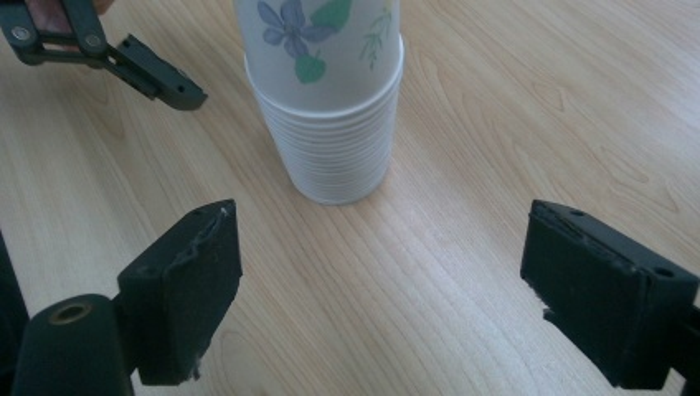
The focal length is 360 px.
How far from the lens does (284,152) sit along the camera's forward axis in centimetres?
20.2

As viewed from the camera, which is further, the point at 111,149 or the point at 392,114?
the point at 111,149

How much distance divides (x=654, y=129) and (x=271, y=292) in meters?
0.293

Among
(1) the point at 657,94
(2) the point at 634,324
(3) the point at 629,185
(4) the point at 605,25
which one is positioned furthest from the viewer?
(4) the point at 605,25

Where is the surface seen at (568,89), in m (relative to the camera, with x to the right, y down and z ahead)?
(0.168, -0.083, 0.273)

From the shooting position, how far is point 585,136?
25.8cm

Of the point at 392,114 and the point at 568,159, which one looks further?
the point at 568,159

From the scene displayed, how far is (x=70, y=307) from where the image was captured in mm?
61

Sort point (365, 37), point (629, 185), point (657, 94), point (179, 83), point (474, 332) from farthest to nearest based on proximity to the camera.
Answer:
point (657, 94)
point (629, 185)
point (474, 332)
point (179, 83)
point (365, 37)

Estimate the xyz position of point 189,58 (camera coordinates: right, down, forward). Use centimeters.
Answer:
(-13.5, -11.7, 30.1)

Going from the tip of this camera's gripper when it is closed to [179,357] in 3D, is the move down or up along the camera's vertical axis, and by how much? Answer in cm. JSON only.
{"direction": "down", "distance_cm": 2.3}

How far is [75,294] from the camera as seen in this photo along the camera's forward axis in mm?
230

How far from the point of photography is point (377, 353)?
0.690ft

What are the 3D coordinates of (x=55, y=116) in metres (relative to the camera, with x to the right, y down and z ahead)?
(-0.235, -0.065, 0.285)

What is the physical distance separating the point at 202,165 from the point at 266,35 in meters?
0.162

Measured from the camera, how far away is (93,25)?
0.148 metres

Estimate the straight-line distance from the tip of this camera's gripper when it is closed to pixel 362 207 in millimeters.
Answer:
132

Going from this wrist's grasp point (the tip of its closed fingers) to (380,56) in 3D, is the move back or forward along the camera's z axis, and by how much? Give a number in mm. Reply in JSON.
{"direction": "forward", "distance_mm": 26}

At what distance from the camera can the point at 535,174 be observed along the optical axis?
0.248m

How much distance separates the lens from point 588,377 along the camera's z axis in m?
0.202

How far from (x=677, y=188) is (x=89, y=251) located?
1.310 feet

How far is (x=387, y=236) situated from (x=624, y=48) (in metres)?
0.249

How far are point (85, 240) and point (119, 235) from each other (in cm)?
2.4

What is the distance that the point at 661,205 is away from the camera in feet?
0.777

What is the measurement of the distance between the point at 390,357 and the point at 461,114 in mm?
177

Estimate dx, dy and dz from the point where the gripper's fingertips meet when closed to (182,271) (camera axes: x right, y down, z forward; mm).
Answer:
(-40, 7, -45)
